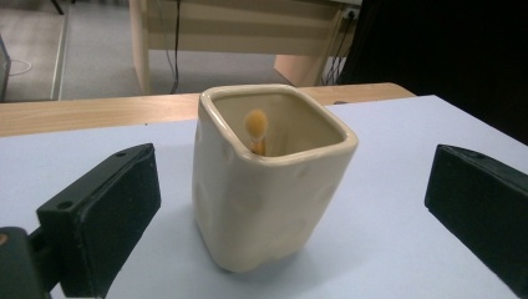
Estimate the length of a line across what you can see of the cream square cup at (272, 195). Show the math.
Actual span ≈ 12.4 cm
Edges: (269, 259), (279, 85)
Apparent span = √((279 - 269)² + (259 - 85)²) = 174 px
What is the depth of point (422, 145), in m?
0.404
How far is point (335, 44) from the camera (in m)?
1.810
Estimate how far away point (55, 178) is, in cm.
22.9
